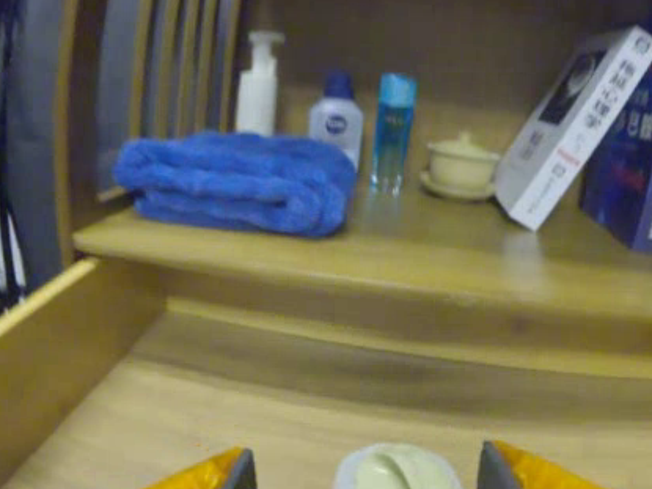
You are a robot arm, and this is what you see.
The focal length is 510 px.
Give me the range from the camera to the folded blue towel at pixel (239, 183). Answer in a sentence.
The folded blue towel at pixel (239, 183) lies at roughly 36.4cm from the camera.
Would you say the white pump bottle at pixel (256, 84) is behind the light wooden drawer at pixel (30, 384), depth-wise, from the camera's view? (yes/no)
yes
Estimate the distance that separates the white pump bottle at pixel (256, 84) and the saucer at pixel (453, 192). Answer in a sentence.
A straight line from the white pump bottle at pixel (256, 84) to the saucer at pixel (453, 192) would be 25.9cm long.
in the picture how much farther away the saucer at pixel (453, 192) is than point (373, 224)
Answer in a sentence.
The depth gap between point (373, 224) and the farther saucer at pixel (453, 192) is 8.7cm.
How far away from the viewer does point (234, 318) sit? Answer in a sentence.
From the look of it, point (234, 318) is 45.5cm from the camera.
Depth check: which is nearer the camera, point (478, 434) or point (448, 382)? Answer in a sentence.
Comparing point (478, 434) with point (448, 382), the nearer to the camera is point (478, 434).
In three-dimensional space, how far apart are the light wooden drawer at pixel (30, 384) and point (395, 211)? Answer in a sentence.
The light wooden drawer at pixel (30, 384) and point (395, 211) sit about 35.4cm from each other.
